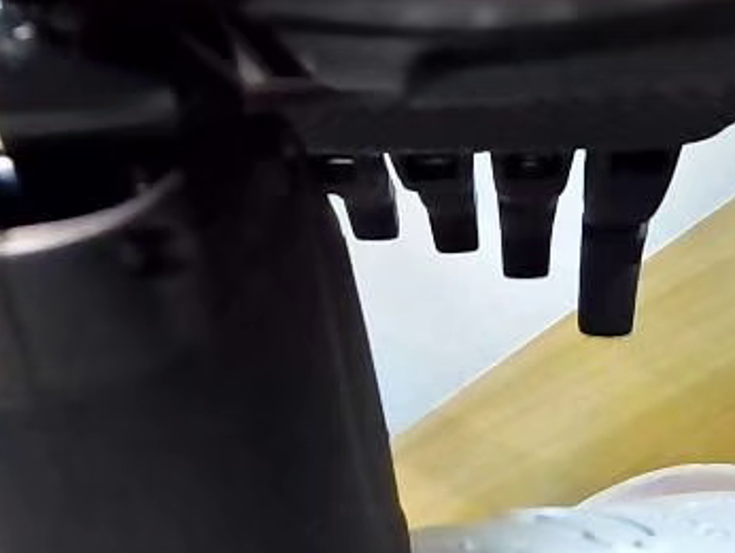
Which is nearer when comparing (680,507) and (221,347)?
(221,347)

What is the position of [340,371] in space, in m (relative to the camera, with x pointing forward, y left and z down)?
(0.068, 0.003, 0.010)

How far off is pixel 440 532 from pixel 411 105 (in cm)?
7.6

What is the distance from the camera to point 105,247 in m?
0.051

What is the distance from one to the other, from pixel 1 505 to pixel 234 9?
0.046 m

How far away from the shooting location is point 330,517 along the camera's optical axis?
0.219 ft

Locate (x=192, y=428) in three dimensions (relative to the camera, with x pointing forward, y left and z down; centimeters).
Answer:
(5.6, 1.5, 1.3)

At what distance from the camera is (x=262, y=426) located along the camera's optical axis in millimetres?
59

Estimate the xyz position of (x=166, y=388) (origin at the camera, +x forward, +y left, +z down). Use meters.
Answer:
(0.054, 0.016, 0.009)

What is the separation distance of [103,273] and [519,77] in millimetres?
38

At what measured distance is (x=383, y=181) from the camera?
10.2 cm

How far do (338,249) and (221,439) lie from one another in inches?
0.98

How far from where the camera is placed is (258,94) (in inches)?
2.37

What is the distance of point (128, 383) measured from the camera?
0.054 metres

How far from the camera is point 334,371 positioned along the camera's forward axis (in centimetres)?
6.8

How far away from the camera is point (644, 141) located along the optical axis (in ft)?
0.223

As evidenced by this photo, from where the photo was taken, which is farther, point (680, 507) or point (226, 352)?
point (680, 507)

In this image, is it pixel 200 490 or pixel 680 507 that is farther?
pixel 680 507

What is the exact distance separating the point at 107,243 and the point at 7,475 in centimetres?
2.3

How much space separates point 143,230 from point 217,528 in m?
0.027

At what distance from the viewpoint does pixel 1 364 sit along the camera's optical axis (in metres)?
0.053
